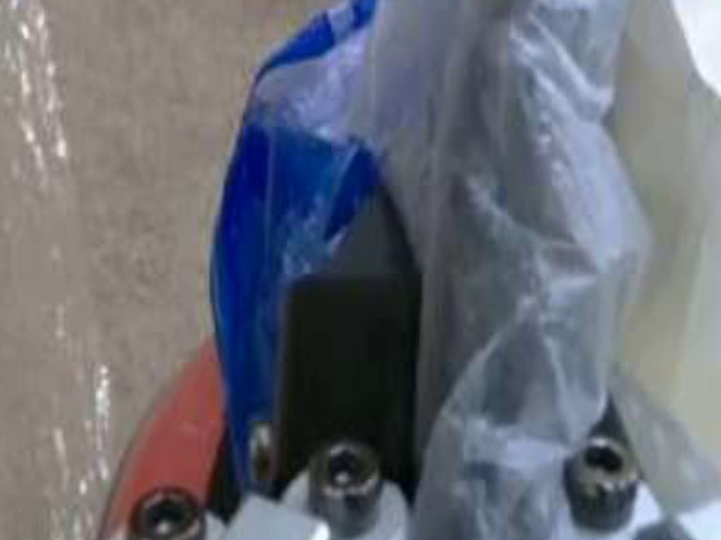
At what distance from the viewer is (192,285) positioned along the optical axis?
527mm

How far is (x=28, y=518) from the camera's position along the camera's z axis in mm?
451

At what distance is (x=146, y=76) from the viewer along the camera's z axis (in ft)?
1.813

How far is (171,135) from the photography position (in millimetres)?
549

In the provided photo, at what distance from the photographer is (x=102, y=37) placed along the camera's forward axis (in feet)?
1.793

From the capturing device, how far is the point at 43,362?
1.562 ft

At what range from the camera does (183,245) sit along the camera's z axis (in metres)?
0.532

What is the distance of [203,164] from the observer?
554 mm

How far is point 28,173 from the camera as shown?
0.501 m
